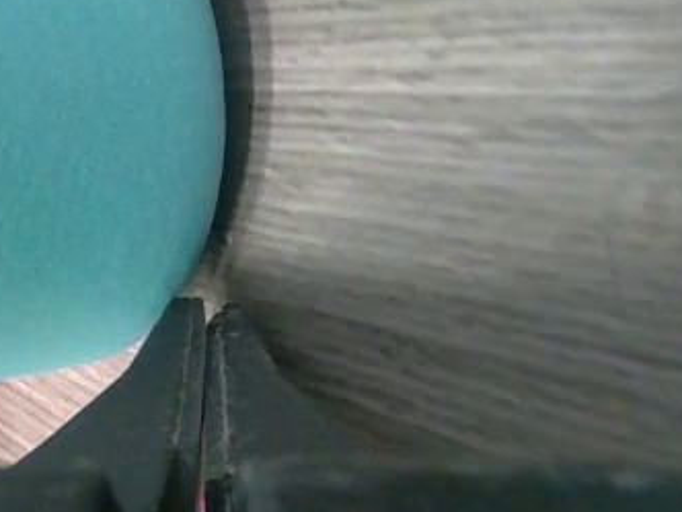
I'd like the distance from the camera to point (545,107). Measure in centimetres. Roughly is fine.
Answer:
10 centimetres
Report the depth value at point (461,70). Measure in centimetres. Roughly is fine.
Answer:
11 centimetres
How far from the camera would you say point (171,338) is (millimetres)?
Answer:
119 millimetres
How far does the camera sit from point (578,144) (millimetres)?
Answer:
100 millimetres
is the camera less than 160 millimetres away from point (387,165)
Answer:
yep
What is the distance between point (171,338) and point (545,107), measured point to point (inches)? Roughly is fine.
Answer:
2 inches
